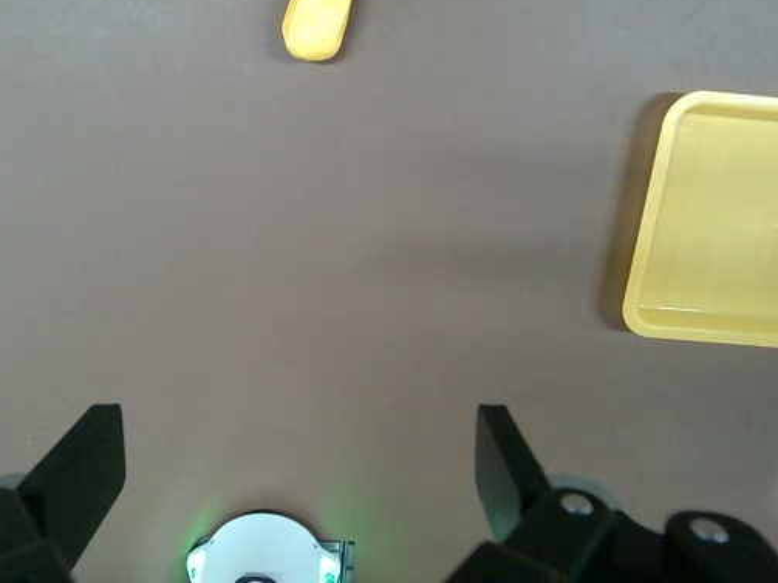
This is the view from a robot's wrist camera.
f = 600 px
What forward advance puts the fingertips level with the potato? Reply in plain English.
39.3 cm.
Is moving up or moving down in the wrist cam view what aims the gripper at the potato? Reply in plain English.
Looks like up.
